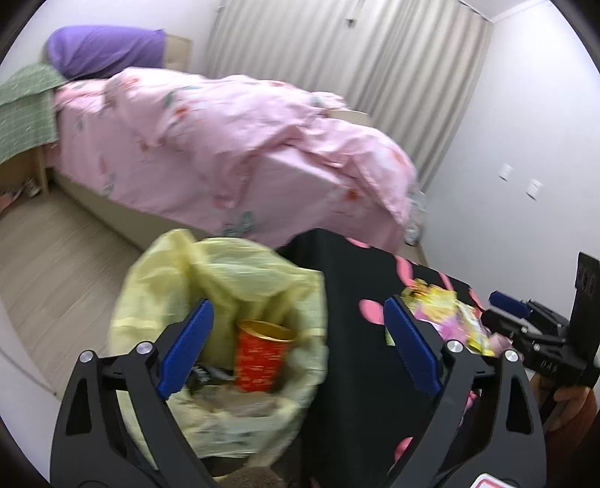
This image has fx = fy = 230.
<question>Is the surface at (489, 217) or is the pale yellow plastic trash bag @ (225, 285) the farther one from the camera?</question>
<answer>The surface at (489, 217)</answer>
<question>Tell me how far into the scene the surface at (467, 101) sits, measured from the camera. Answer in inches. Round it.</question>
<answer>58 in</answer>
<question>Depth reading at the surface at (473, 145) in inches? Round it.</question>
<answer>53 in</answer>
